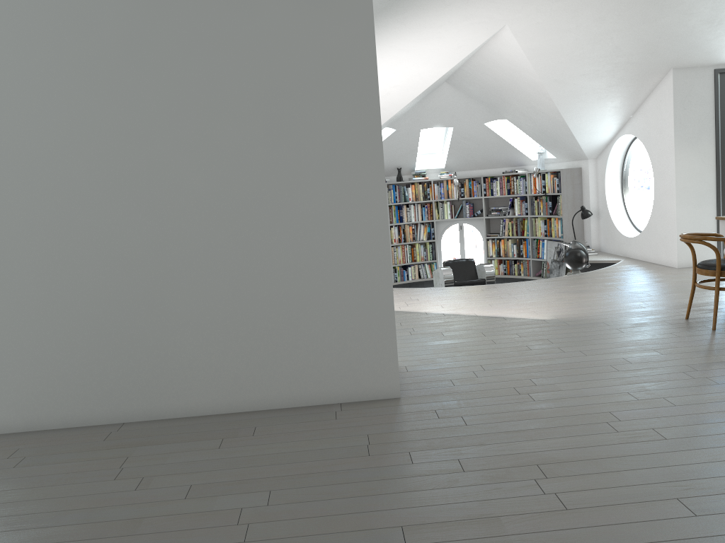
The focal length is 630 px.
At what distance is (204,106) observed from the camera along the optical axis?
3.59 meters

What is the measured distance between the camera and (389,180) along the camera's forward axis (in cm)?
1201

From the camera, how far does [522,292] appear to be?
23.0 feet

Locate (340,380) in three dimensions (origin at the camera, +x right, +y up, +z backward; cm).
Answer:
(-13, -77, -379)

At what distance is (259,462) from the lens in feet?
9.95

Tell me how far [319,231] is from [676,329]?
306 centimetres

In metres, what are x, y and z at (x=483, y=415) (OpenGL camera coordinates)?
(0.66, -0.89, -3.43)

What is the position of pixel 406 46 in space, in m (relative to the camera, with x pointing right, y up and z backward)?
(0.47, 2.21, -6.72)

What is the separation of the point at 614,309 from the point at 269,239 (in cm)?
362

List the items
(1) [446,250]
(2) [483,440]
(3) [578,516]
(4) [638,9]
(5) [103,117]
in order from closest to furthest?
(3) [578,516]
(2) [483,440]
(5) [103,117]
(4) [638,9]
(1) [446,250]

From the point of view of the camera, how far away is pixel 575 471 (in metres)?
2.70

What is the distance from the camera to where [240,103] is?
3596 millimetres

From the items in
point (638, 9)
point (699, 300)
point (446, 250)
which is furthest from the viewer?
point (446, 250)

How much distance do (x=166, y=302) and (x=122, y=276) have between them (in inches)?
11.3

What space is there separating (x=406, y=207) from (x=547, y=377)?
8.08m

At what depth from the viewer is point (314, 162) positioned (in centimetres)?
365

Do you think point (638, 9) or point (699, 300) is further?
point (638, 9)

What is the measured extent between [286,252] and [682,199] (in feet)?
19.8

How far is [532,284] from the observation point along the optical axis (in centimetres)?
745

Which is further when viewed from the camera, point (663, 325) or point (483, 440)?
point (663, 325)

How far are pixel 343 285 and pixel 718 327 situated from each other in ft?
10.3

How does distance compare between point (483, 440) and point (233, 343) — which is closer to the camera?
point (483, 440)

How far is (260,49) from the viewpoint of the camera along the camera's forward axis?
3.57 meters
